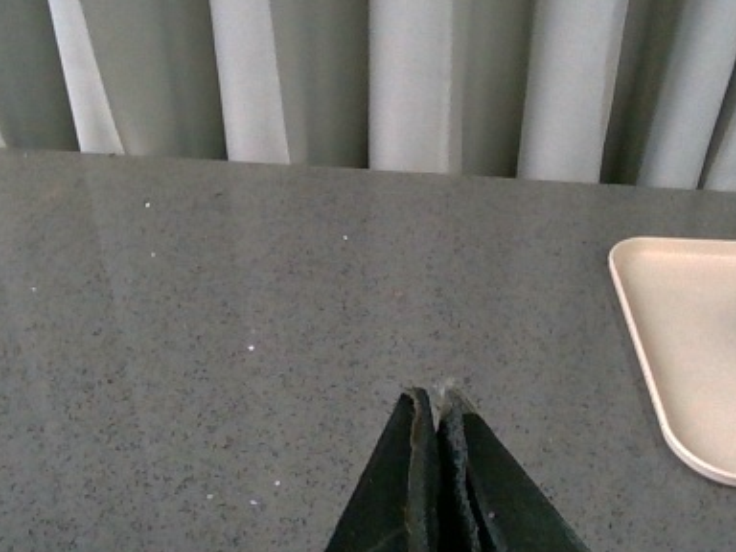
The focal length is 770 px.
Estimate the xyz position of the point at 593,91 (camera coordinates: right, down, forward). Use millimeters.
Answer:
(179, -147, 606)

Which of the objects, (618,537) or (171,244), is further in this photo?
(171,244)

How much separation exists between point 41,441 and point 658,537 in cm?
31.0

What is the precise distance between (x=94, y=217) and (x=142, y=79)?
13.3 centimetres

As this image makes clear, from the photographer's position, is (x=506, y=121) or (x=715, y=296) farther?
(x=506, y=121)

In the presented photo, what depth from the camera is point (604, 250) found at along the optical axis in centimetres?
56.9

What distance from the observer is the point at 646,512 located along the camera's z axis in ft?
1.21

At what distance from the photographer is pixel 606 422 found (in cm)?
41.8

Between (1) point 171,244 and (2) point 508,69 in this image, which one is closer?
(1) point 171,244

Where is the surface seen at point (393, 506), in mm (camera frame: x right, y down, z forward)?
(3, 23, 76)

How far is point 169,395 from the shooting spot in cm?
43.0

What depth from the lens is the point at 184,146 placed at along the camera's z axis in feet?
2.35

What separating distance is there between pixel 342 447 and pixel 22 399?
18.3 centimetres

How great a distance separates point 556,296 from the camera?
518 millimetres

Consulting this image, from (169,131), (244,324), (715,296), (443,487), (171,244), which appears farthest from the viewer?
(169,131)

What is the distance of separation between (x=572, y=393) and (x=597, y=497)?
0.07 metres

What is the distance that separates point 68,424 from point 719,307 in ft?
1.35

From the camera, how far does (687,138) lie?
0.63m

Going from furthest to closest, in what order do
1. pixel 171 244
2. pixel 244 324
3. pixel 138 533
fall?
pixel 171 244
pixel 244 324
pixel 138 533

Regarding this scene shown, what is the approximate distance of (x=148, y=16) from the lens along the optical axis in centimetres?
62.2

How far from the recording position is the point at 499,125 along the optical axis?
66.4cm

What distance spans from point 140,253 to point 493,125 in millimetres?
316

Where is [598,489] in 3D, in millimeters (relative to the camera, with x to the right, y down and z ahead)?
(113, 105, 379)
